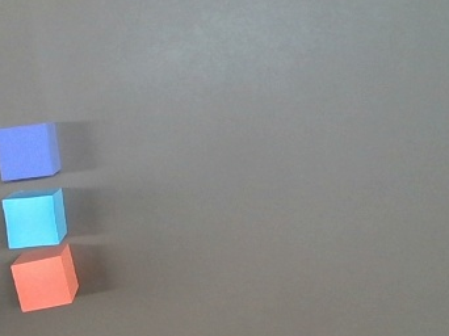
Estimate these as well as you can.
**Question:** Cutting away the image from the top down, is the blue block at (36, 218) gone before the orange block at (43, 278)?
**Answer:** Yes.

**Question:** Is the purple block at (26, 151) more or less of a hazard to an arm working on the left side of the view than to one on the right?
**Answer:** More.

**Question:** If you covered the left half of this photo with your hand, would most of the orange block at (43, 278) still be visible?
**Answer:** No.

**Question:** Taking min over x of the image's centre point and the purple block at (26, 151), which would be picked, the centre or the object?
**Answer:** The object.

